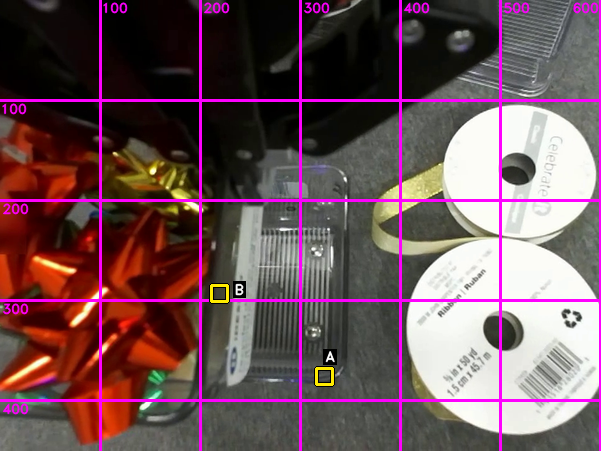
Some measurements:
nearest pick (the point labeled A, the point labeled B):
point labeled B
